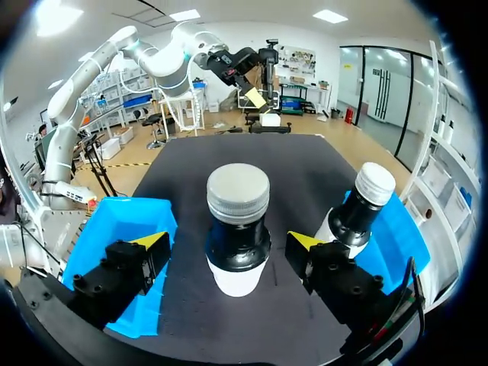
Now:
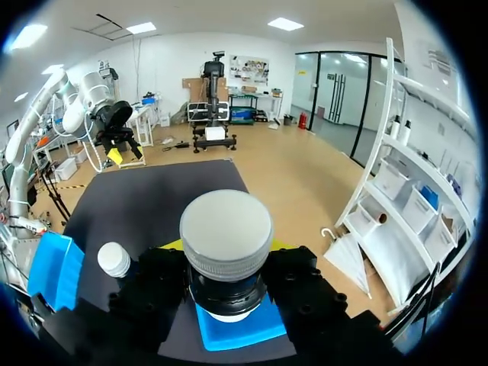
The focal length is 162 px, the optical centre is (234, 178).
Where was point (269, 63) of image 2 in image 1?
[315, 55]
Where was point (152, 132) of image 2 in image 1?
[203, 116]
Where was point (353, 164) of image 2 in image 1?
[397, 163]
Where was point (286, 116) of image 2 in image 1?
[333, 109]
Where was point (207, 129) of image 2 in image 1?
[262, 115]
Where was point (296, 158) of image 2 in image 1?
[347, 151]
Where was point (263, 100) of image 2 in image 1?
[311, 91]
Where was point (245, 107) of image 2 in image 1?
[295, 97]
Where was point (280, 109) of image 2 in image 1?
[328, 102]
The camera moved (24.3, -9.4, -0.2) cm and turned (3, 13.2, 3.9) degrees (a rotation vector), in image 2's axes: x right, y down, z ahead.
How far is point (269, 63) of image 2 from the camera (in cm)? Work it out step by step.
Match in image 1: (315, 55)
Lens distortion: too large to triangulate
Estimated depth ~ 358.4 cm
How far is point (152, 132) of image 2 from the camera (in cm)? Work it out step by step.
Match in image 1: (203, 116)
Lens distortion: too large to triangulate
Estimated depth ~ 322.3 cm
